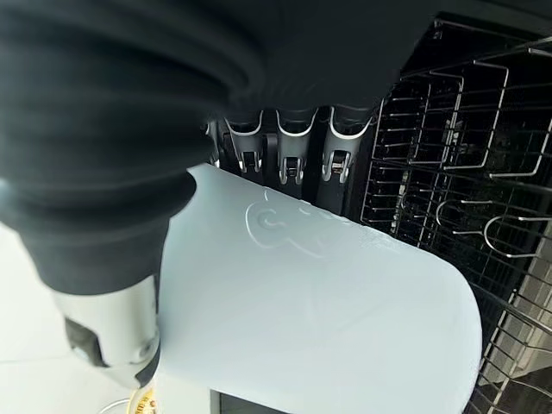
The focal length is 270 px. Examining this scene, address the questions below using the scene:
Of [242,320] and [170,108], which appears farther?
[242,320]

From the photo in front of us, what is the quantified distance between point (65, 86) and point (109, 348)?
7.0 cm

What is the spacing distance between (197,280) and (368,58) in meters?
0.10

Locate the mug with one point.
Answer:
(319,301)

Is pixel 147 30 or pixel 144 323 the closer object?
pixel 147 30

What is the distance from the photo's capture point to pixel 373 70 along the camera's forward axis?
71mm

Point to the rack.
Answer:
(448, 181)

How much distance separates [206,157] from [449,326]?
6.13 inches

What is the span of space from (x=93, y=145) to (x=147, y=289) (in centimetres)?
4.6

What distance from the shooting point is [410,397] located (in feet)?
0.45

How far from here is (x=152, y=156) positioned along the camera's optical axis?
0.167 ft

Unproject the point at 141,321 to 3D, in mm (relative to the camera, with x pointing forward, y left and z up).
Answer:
(81, 36, -30)

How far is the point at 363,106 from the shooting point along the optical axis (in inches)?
3.32

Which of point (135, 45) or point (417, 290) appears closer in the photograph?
point (135, 45)

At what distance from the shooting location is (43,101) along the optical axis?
3.8cm

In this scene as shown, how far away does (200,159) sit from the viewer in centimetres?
6.5

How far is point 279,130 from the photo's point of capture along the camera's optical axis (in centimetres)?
11.9

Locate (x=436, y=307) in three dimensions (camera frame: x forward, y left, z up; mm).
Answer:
(145, -93, -47)

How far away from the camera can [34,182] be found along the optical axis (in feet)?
0.15
